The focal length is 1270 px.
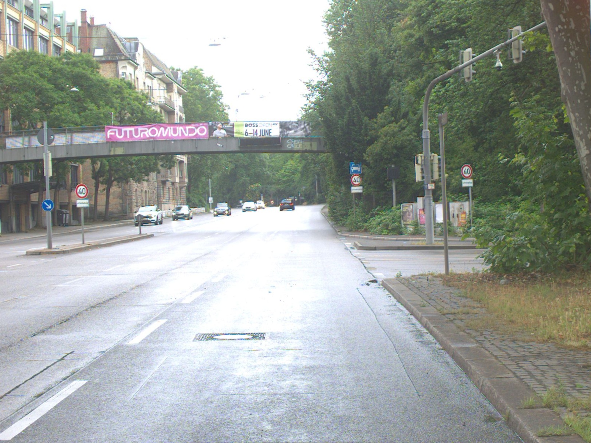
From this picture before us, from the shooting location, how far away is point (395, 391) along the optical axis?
1040cm

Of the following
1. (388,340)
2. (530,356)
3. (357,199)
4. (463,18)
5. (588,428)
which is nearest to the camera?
(588,428)

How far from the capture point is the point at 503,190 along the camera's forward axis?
58.0 metres

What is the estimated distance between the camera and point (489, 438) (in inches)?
329

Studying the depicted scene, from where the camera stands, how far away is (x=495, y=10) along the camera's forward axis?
5519 centimetres

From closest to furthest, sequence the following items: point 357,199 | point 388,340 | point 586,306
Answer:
point 388,340
point 586,306
point 357,199

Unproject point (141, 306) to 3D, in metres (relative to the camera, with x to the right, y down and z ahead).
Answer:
(-2.39, 1.32, 19.66)

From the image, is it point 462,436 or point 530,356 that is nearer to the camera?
point 462,436

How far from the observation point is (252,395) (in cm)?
1018

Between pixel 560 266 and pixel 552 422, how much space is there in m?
13.7

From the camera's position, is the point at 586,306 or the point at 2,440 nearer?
the point at 2,440

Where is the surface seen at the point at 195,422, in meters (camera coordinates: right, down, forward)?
(-0.71, 1.42, 9.02)

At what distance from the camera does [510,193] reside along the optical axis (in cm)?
5794

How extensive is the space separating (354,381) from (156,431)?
2789mm

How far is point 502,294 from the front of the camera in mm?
18719

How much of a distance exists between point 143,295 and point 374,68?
145 ft

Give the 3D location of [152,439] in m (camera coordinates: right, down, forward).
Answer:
(-0.93, 1.41, 8.21)

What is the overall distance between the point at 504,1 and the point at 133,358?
4499cm

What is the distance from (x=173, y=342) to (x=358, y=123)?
49.1 m

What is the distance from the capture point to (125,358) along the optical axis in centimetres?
1281

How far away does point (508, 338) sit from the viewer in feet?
41.6

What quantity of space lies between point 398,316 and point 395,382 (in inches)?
249

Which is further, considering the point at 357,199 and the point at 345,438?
the point at 357,199
